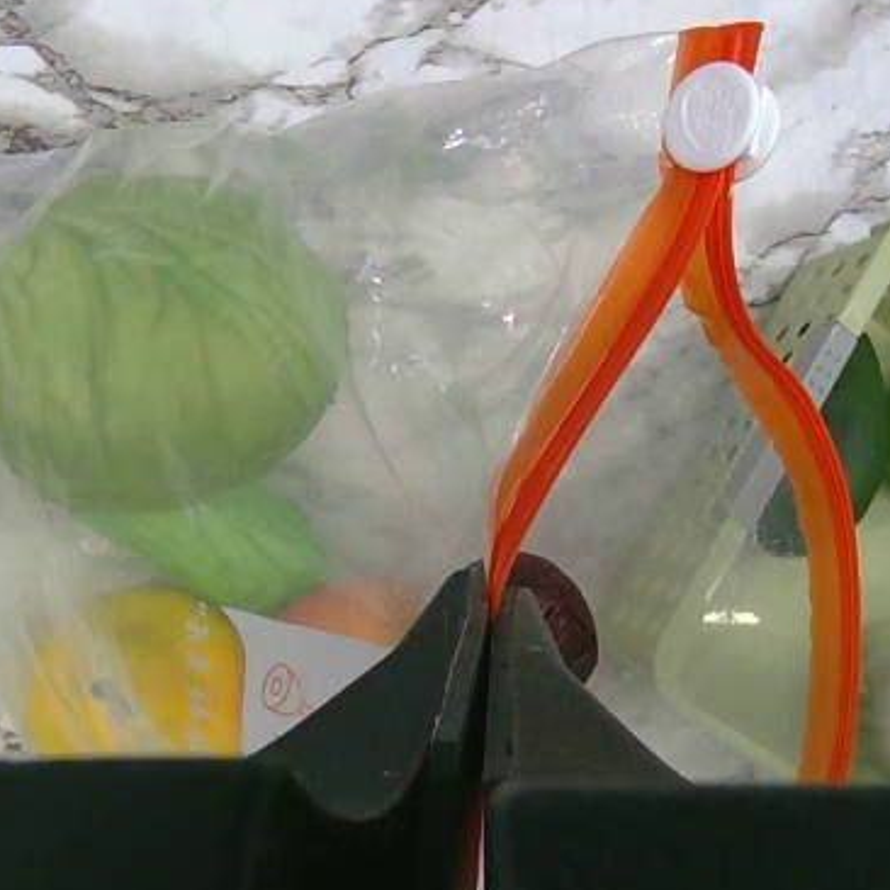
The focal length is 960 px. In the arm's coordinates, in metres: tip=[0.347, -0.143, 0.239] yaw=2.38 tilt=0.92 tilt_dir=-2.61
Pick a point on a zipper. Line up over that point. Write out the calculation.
Zipper: pixel (601, 370)
Where the gripper would land: (318, 544)
Error right in the image ≈ 0.011 m
Error up in the image ≈ 0.036 m
Image right, in the arm's axes = (cos(yaw), sin(yaw)) = (cos(2.38), sin(2.38)) = (-0.724, 0.690)
Image up, in the arm's axes = (-sin(yaw), cos(yaw)) = (-0.690, -0.724)
Move = error right · image right + error up · image up = 0.011 · (-0.724, 0.690) + 0.036 · (-0.690, -0.724) = (-0.033, -0.018) m
Goal = tip + move = (0.347, -0.143) + (-0.033, -0.018) = (0.314, -0.161) m
Length of the move = √((-0.033)² + (-0.018)²) = 0.038 m
Lined up to begin with (within 0.02 m)? 0.038 ≥ 0.02, so no
